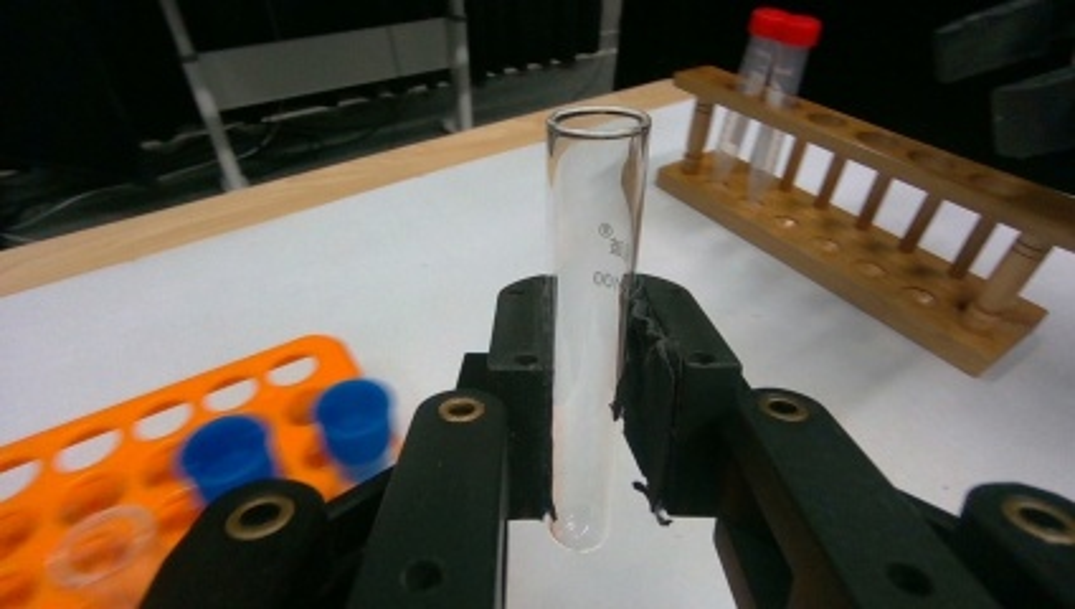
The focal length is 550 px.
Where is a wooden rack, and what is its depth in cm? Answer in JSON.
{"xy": [964, 313], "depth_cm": 28.7}
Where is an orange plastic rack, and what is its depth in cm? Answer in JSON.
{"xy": [120, 475], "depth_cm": 17.6}
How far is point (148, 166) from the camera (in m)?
1.39
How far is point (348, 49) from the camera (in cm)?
158.4
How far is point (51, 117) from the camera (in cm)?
135.3
